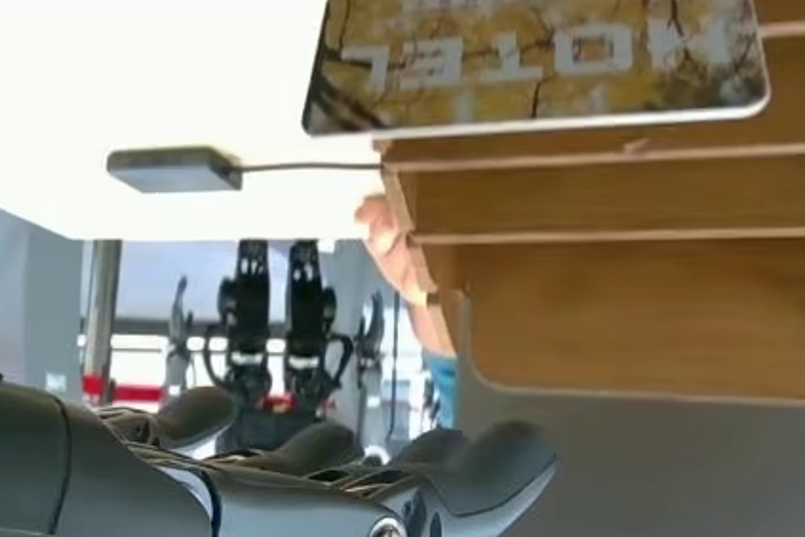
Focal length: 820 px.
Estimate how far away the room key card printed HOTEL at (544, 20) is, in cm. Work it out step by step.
Actual size: about 5.7 cm
Edge pixels: (321, 38), (752, 5)
Size in pixels = sqrt((752 - 321)^2 + (38 - 5)^2) = 432 px
Depth = focal length * actual size / size in pixels = 820 * 5.7 / 432 = 10.8 cm
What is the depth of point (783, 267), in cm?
21.4
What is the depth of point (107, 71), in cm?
38.4
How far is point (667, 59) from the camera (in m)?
0.10
